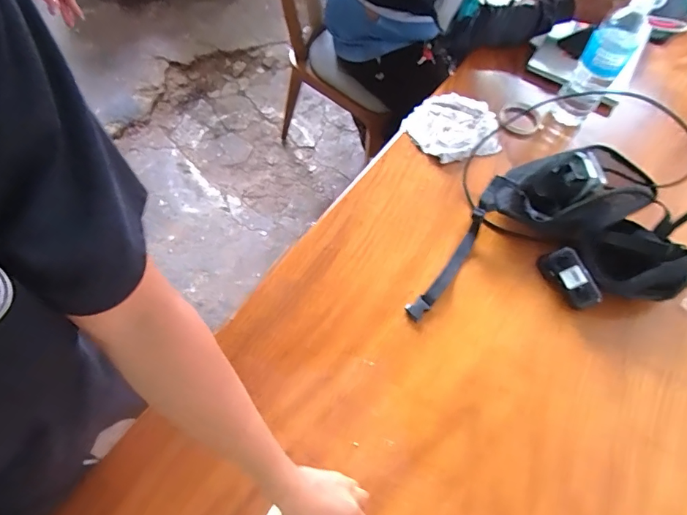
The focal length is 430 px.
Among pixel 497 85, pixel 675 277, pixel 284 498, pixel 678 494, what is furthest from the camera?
pixel 497 85

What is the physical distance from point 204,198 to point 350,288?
123.5cm

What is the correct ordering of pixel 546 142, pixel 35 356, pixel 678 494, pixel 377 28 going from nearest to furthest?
pixel 35 356
pixel 678 494
pixel 546 142
pixel 377 28

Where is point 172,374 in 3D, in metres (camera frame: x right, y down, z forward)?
(-0.149, 0.102, 0.376)

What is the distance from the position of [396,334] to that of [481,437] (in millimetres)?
190

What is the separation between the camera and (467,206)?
823 millimetres

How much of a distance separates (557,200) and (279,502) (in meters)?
0.663

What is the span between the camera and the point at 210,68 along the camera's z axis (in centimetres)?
216.2

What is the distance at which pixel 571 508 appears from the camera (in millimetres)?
593

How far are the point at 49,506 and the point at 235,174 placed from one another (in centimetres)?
151.0

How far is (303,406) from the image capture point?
62.8cm

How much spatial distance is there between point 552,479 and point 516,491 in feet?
0.185

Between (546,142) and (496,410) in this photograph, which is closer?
(496,410)

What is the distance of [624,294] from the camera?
712mm

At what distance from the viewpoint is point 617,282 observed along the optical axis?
71.4 cm

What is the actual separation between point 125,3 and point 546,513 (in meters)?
2.686

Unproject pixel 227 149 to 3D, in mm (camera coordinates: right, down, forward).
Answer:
(-508, -475, 1903)

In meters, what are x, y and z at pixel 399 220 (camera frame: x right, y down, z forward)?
(0.101, -0.067, 0.782)

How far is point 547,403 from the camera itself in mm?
661

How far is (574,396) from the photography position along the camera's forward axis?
26.16 inches

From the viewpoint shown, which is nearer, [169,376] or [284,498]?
[169,376]

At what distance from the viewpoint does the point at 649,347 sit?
695 mm
